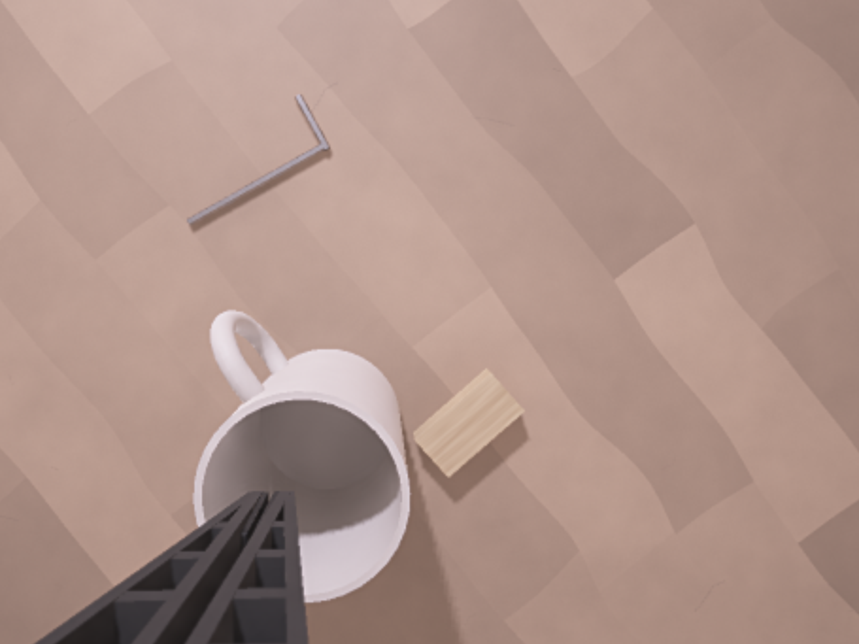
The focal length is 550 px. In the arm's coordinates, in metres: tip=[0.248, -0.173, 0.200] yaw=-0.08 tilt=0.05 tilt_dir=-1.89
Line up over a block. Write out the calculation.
Block: pixel (467, 422)
Where the gripper would land: (336, 363)
Gap right in the image ≈ 0.070 m
Gap up in the image ≈ -0.031 m
Image right, in the arm's axes = (cos(yaw), sin(yaw)) = (cos(-0.08), sin(-0.08)) = (0.997, -0.080)
Image up, in the arm's axes = (-sin(yaw), cos(yaw)) = (0.080, 0.997)
Move = gap right × image right + gap up × image up = 0.070 × (0.997, -0.080) + (-0.031) × (0.080, 0.997) = (0.067, -0.037) m
New position = tip + move = (0.248, -0.173) + (0.067, -0.037) = (0.315, -0.210) m
Length of the move = √(0.067² + (-0.037)²) = 0.077 m
Lined up before moving (within 0.02 m)? 0.077 ≥ 0.02, so no
